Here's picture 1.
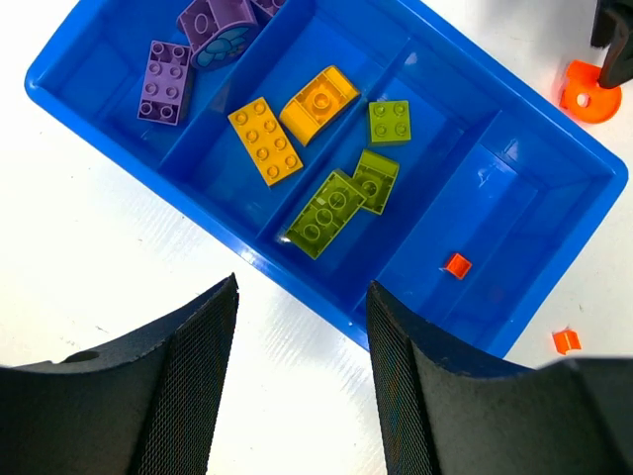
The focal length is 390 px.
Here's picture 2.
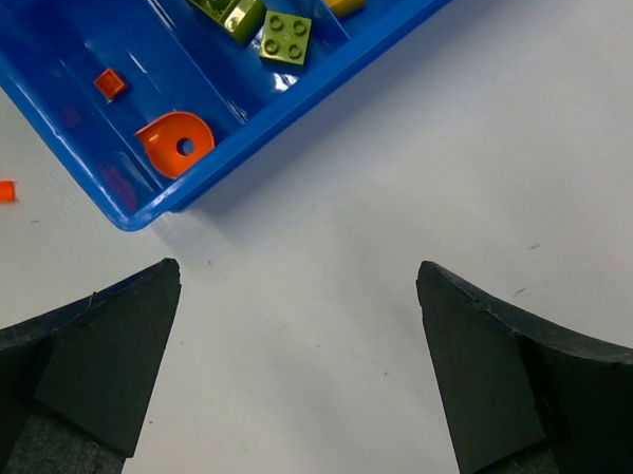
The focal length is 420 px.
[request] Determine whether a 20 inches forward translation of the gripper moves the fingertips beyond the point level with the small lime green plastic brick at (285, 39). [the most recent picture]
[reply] Yep
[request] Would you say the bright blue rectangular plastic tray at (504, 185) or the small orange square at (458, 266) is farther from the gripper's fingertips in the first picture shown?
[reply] The bright blue rectangular plastic tray
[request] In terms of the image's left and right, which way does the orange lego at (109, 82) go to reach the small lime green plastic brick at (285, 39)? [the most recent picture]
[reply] Right
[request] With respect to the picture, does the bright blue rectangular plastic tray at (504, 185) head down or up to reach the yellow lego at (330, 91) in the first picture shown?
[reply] Up
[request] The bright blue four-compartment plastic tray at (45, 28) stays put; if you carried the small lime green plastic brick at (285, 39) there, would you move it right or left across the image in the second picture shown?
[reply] Left
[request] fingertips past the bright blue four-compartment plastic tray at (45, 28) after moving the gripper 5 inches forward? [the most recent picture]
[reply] Nope
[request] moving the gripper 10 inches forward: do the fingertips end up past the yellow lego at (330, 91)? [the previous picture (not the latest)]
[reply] Yep
